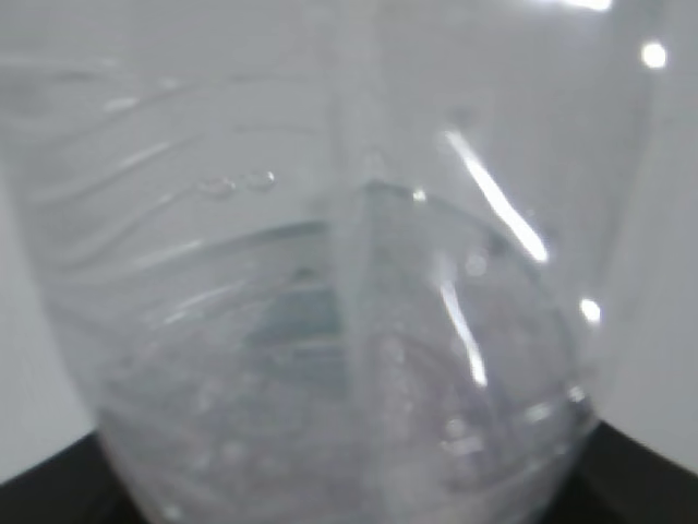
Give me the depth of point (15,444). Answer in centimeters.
17.3 centimeters
